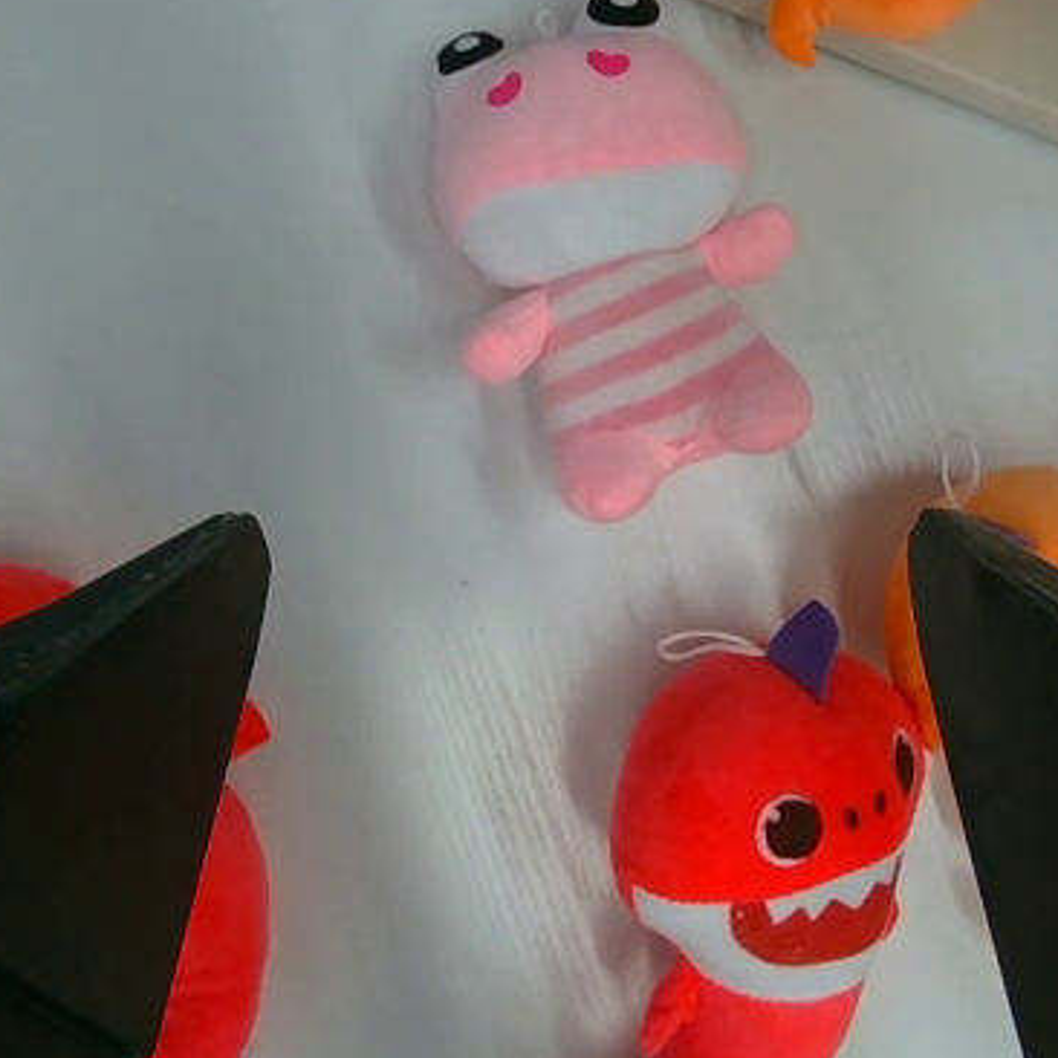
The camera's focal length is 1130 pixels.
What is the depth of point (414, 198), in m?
0.471
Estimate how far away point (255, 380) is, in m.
0.454
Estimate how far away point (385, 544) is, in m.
0.457
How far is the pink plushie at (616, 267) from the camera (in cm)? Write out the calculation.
Actual span ≈ 16.6 cm
Edge pixels: (520, 50), (701, 457)
Span in the image = sqrt((701 - 520)^2 + (457 - 50)^2) = 445 px
Depth = focal length * actual span / span in the image = 1130 * 16.6 / 445 = 42.2 cm
